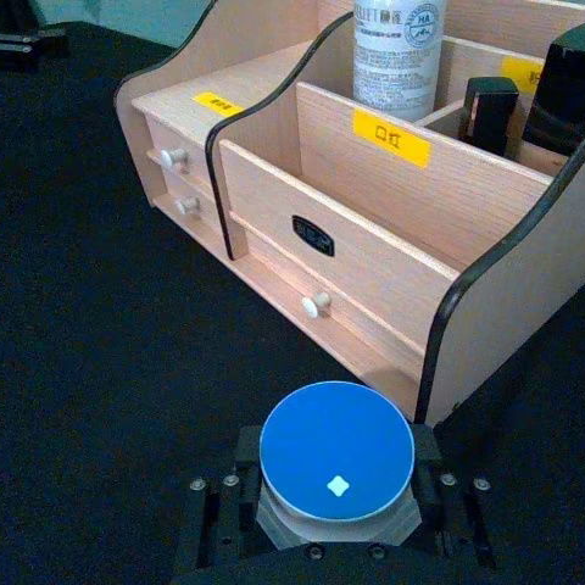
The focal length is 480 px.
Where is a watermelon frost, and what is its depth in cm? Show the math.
Pixel: (338, 455)
Opposite edges: (261, 467), (415, 461)
Apparent size = sqrt((415 - 261)^2 + (467 - 461)^2) = 154 px
True size: about 4.3 cm
Distance = focal length * true size / apparent size = 480 * 4.3 / 154 = 13.4 cm
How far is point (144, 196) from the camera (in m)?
0.393
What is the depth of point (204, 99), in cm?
31.8
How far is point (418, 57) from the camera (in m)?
0.232
